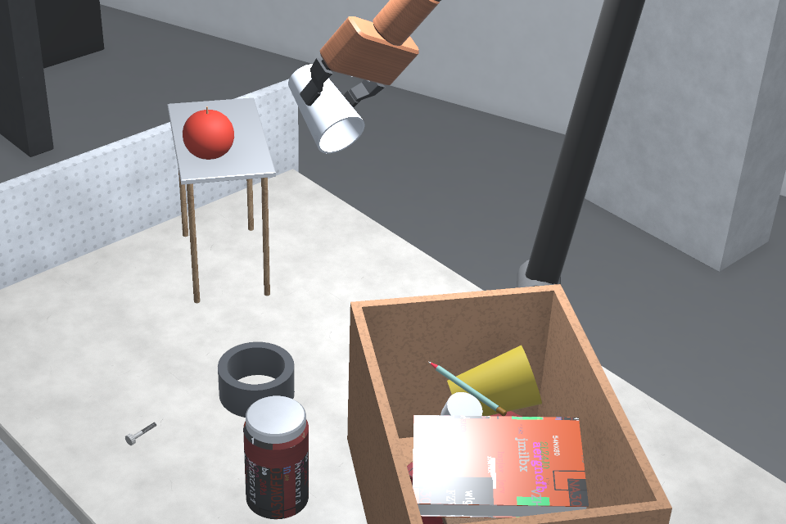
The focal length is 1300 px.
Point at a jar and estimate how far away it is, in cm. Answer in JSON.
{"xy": [276, 457], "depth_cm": 148.4}
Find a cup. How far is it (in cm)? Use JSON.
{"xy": [327, 114], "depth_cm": 159.8}
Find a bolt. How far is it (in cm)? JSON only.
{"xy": [132, 438], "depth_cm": 163.7}
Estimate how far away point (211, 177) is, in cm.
176.0
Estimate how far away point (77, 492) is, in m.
1.574
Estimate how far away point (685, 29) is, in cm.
322.1
